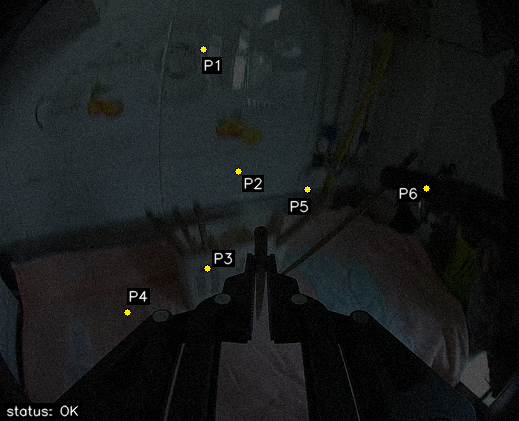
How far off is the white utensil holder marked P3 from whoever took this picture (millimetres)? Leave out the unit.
259
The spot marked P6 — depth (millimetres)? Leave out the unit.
105
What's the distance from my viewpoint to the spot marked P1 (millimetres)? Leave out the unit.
235
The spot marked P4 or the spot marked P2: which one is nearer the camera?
spot marked P4
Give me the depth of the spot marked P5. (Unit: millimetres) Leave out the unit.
543
